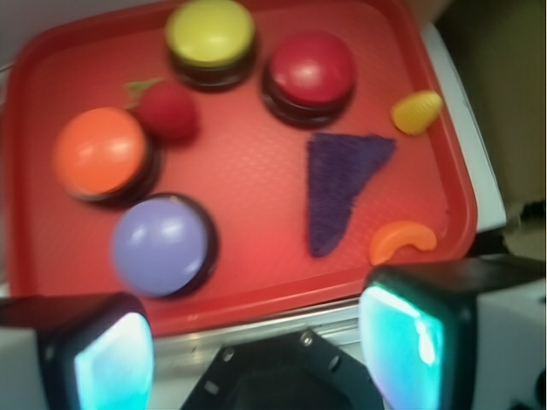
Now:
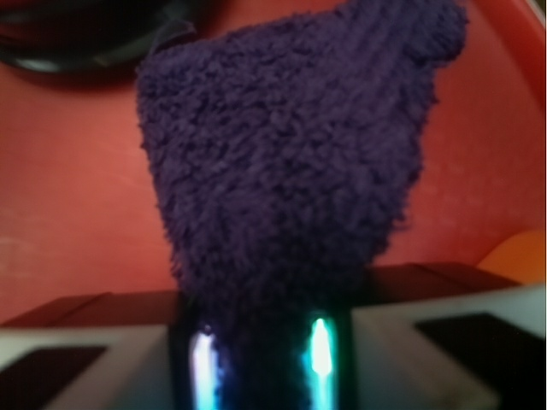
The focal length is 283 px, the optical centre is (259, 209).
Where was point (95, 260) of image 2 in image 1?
[279, 181]
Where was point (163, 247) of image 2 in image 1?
[300, 185]
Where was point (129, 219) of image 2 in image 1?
[293, 174]
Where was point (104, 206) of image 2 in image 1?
[287, 168]
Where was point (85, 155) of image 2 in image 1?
[286, 152]
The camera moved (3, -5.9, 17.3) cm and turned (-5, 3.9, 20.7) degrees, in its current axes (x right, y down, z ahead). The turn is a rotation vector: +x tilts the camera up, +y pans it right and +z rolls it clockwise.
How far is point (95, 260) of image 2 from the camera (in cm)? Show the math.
In image 1: (279, 181)
Lens distortion: small
Corrected for the turn = (279, 181) rotated by (5, -3.9, -20.7) degrees = (244, 154)
Parallax in x = 244 - 95 = 149 px
Pixels from centre = 244 - 259 = -15 px
Depth = (focal length · move right - pixels from centre · move ahead) / parallax = (283 · 3 - (-15) · 17.3) / 149 = (849 - (-259.5)) / 149 = 1108.5 / 149 = 7.4 cm
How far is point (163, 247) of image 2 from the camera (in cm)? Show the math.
In image 1: (300, 185)
Lens distortion: small
Corrected for the turn = (300, 185) rotated by (5, -3.9, -20.7) degrees = (266, 151)
Parallax in x = 266 - 163 = 103 px
Pixels from centre = 266 - 259 = 7 px
Depth = (focal length · move right - pixels from centre · move ahead) / parallax = (283 · 3 - 7 · 17.3) / 103 = (849 - 121.1) / 103 = 727.9 / 103 = 7.1 cm
